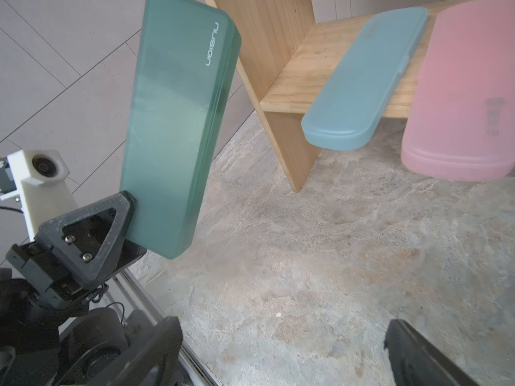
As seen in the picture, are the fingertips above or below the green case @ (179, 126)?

Below.

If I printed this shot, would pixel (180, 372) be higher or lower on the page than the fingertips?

Lower.

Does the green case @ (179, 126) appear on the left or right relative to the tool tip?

Left.

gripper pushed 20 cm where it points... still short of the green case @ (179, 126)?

No.

